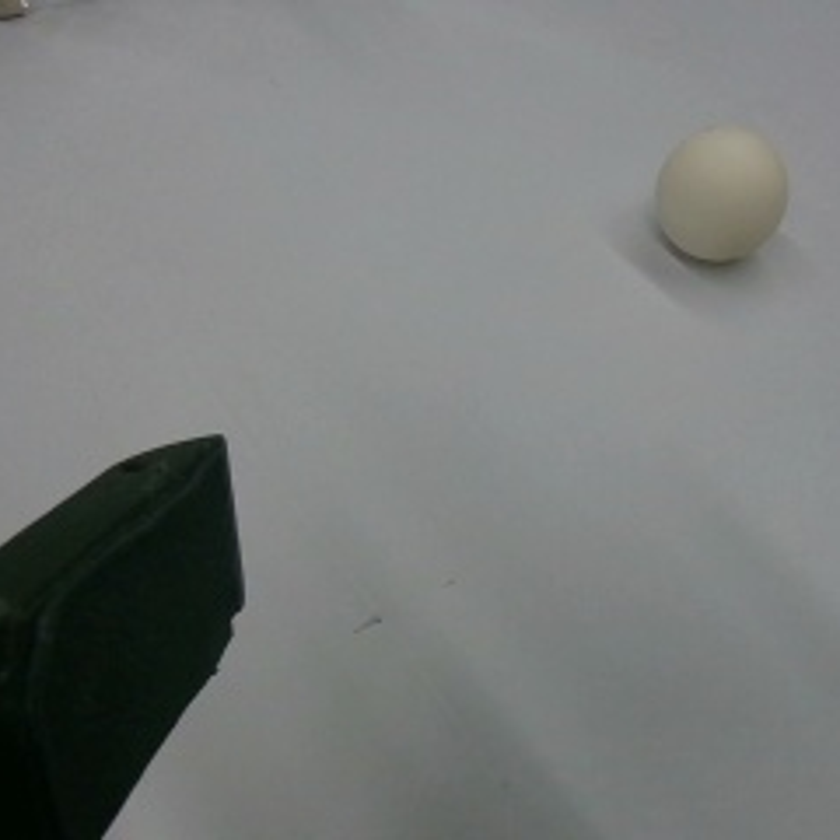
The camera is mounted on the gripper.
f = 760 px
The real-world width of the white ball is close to 1.5 in.
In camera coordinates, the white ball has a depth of 8.6 in.
